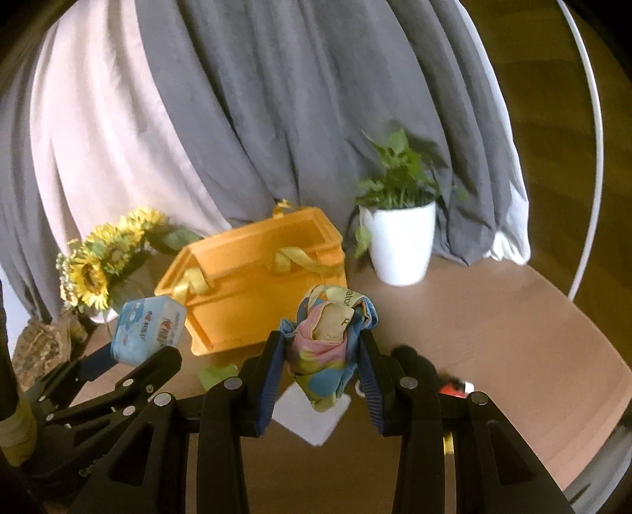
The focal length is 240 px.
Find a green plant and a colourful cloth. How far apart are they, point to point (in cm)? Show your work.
Green plant: pixel (405, 184), depth ≈ 35.1 cm
Colourful cloth: pixel (321, 354), depth ≈ 10.4 cm
Offset across the image ≈ 22.0 cm
Depth offset = 35.1 - 10.4 = 24.7 cm
Straight-line distance = √(offset across the image² + depth offset²) = √(22.0² + 24.7²) = 33.1 cm
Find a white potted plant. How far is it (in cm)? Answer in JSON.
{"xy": [398, 202], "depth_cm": 36.9}
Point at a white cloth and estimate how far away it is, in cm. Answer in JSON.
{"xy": [510, 245], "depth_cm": 41.4}
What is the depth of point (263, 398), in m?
0.074
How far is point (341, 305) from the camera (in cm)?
11.3
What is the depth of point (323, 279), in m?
0.345
